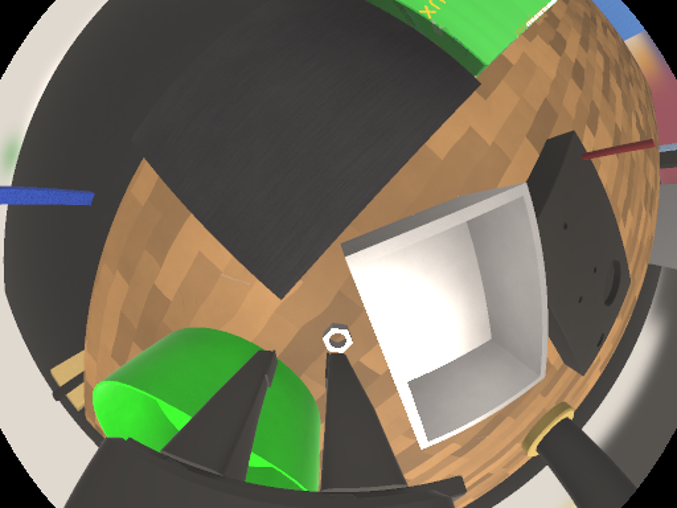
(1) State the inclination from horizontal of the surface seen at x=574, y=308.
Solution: 1°.
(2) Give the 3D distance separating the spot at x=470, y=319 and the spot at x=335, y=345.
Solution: 9.5cm.
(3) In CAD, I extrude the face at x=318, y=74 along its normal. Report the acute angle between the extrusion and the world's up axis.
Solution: 0°.
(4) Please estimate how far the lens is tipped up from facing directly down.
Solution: 7°.
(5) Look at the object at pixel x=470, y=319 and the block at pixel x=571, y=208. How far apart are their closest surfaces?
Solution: 0.5cm.
